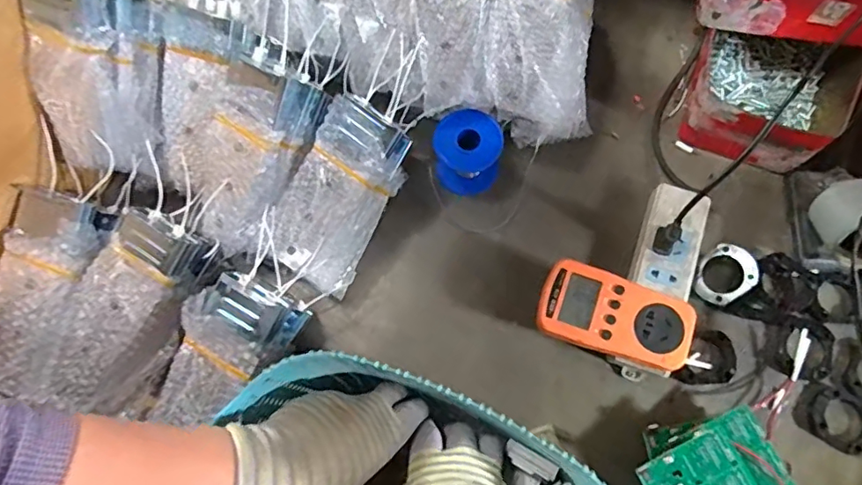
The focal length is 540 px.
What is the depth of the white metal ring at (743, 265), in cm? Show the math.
Endpoints: (700, 298), (750, 253)
True size ≈ 6.4 cm
Size in the image = √((750 - 700)² + (298 - 253)²) = 67 px
Depth = focal length × true size / size in the image = 540 × 6.4 / 67 = 51.6 cm
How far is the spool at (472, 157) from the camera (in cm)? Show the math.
Endpoints: (467, 108), (467, 195)
True size ≈ 8.7 cm
Size in the image = 195 - 108 = 87 px
Depth = focal length × true size / size in the image = 540 × 8.7 / 87 = 54.0 cm
